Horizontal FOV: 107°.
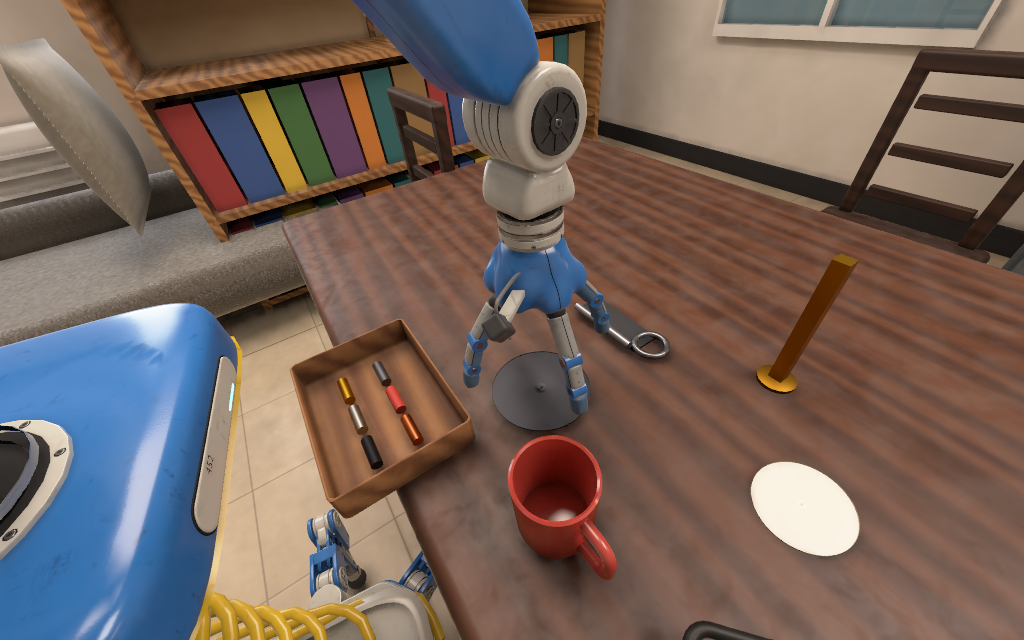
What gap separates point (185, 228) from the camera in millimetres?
1865

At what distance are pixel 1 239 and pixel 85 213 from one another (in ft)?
1.035

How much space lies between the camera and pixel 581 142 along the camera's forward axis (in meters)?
1.217

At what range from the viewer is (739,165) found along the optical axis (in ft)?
8.833

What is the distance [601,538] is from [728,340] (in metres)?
0.369

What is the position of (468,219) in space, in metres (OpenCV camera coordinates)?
(-0.100, -0.231, 0.884)

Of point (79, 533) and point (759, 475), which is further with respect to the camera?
point (759, 475)

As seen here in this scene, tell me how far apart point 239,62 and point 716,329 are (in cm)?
228.5

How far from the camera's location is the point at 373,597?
29.92 inches

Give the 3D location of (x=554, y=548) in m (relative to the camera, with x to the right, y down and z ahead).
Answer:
(0.037, 0.199, 0.335)

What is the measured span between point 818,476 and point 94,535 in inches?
21.84

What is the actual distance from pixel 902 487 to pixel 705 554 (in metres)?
0.217

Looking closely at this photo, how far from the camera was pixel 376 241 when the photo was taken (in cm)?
84.1

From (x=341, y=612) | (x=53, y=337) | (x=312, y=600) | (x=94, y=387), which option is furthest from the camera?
(x=312, y=600)

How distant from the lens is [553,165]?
0.286 meters

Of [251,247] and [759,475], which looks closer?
[759,475]

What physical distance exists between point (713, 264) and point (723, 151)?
2.645 meters

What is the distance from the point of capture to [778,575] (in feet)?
1.101

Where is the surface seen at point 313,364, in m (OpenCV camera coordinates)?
(-0.272, 0.061, 0.527)

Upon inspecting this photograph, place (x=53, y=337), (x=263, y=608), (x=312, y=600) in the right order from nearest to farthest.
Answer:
1. (x=53, y=337)
2. (x=263, y=608)
3. (x=312, y=600)

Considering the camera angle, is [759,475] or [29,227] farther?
[29,227]

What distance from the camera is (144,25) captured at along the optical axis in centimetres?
172.1

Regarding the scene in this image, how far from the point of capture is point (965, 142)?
1.814 m
